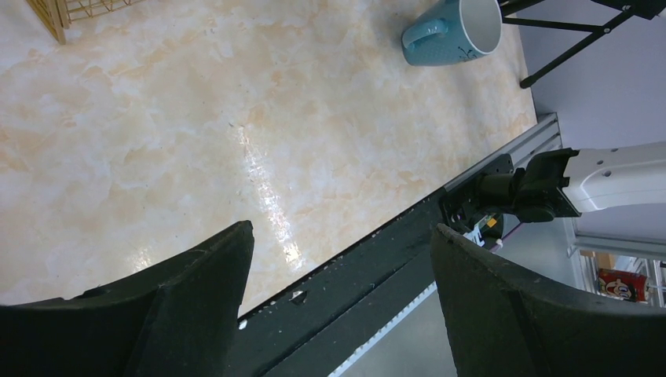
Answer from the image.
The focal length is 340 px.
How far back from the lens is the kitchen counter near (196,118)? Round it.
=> 31 centimeters
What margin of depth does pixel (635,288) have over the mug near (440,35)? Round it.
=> 39 centimeters
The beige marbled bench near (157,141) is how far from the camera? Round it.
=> 29 centimeters
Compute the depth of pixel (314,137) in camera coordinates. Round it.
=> 38 centimeters
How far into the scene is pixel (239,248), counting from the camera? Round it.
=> 13 centimeters
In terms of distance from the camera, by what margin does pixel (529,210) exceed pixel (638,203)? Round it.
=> 8 centimeters
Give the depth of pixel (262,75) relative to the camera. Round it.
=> 35 centimeters
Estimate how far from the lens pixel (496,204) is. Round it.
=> 50 centimeters
